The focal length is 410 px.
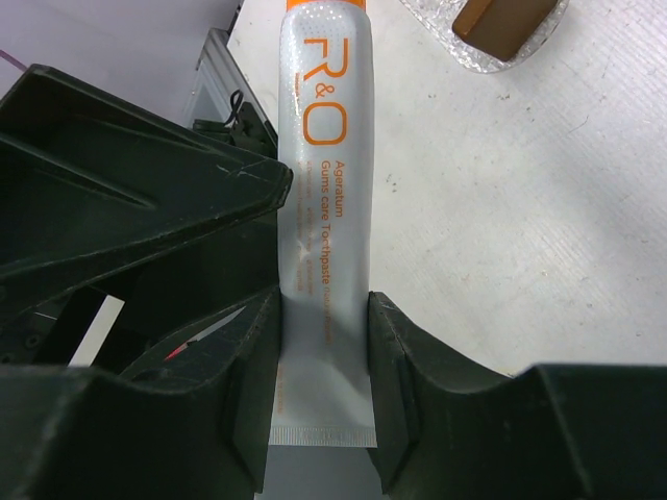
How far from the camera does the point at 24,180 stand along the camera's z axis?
0.12 meters

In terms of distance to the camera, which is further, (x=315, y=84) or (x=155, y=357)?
(x=155, y=357)

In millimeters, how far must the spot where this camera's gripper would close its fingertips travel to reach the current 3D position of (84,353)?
101

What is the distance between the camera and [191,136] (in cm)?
11.6

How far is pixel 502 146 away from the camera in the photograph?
0.38 m

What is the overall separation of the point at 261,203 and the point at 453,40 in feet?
1.24

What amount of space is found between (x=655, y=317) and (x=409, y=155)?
26.8 cm

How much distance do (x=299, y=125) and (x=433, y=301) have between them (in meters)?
0.36

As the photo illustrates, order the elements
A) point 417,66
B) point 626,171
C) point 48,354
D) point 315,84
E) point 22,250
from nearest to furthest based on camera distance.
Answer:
point 22,250 → point 315,84 → point 48,354 → point 626,171 → point 417,66

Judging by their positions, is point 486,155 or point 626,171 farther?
point 486,155

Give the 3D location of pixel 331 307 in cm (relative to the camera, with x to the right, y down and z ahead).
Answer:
(0.0, 1.9, 13.4)

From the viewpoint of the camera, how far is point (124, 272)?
0.17 m

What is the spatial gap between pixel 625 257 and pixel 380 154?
27.0cm

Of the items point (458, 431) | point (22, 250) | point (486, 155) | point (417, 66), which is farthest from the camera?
point (417, 66)

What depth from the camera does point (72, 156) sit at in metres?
0.12

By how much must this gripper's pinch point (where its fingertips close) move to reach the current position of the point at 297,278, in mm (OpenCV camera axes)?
(-8, -9, -16)

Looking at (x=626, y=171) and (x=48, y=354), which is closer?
(x=48, y=354)

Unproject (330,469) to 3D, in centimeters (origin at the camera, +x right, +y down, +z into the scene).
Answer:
(-0.1, 31.8, 58.7)

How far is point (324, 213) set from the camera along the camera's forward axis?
0.430 feet

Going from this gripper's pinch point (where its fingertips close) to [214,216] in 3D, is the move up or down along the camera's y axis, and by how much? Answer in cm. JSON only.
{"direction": "up", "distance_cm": 2.7}

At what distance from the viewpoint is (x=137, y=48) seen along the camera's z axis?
0.72 m

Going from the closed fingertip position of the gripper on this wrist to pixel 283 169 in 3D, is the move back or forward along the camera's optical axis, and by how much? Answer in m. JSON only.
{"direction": "back", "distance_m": 0.038}

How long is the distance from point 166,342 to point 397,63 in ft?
1.34

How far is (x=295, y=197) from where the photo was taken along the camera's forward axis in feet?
0.43

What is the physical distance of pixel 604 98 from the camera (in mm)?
316

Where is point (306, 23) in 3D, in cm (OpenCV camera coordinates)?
(-0.8, -7.2, 13.0)

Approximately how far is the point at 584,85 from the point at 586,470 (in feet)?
1.24
